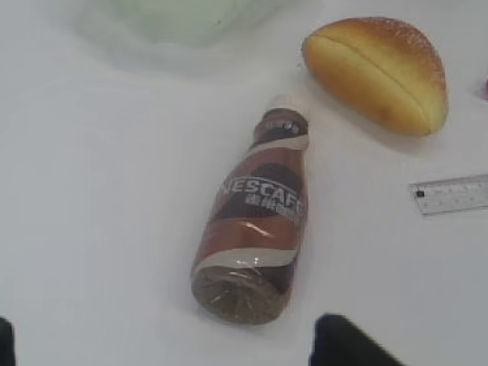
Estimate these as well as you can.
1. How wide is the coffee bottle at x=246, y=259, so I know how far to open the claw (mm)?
approx. 54 millimeters
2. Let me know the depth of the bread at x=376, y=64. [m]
approx. 0.447 meters
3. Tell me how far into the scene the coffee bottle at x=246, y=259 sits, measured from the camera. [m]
approx. 0.348 meters
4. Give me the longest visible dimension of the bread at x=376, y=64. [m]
approx. 0.104 meters
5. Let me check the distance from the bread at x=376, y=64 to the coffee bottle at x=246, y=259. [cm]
approx. 19.2 centimeters
